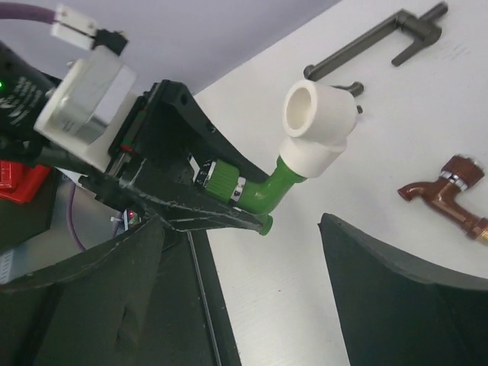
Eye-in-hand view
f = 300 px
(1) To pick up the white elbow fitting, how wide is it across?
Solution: Roughly 41 mm
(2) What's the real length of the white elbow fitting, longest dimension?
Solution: Roughly 59 mm
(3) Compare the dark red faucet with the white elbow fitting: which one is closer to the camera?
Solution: The white elbow fitting
